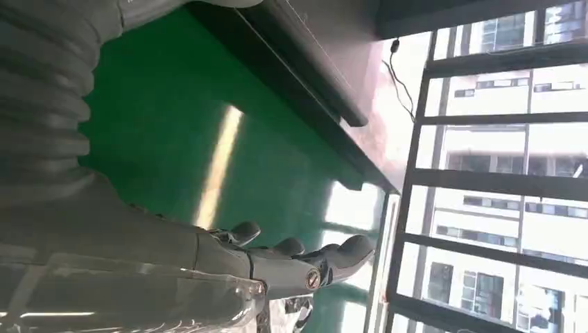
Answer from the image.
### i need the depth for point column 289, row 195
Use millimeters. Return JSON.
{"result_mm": 489}

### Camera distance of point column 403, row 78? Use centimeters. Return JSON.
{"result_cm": 71.9}

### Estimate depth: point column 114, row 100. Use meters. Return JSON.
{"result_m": 0.259}

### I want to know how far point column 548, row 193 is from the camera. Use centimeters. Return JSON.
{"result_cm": 203.8}

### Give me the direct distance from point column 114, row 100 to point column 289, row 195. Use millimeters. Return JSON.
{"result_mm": 292}

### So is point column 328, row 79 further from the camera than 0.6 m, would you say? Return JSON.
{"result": false}

